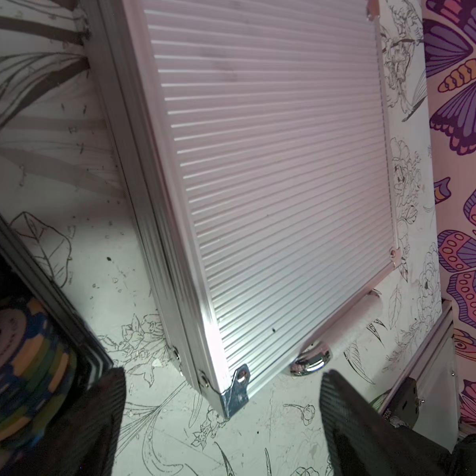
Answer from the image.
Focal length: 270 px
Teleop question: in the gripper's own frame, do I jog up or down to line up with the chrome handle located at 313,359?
Down.
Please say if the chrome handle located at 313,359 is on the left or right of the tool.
Right.
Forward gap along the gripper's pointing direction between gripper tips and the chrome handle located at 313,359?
52mm.
